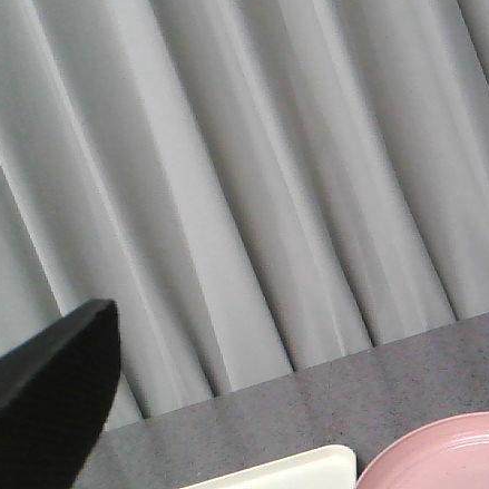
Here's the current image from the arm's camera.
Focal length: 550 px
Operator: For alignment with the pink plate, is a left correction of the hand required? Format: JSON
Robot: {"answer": false}
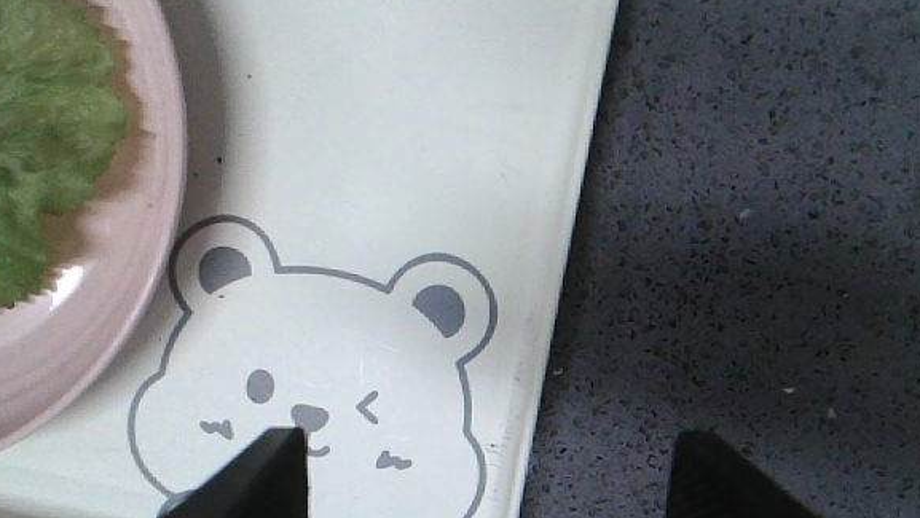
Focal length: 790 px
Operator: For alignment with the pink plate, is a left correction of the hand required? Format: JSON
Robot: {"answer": true}
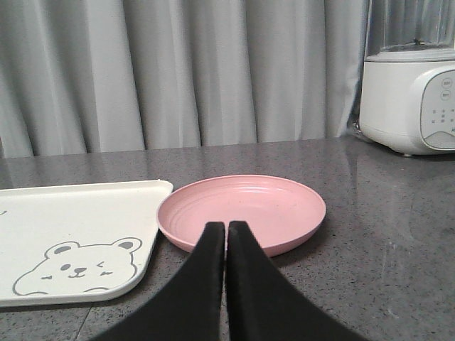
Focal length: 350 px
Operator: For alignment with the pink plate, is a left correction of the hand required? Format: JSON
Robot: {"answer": false}
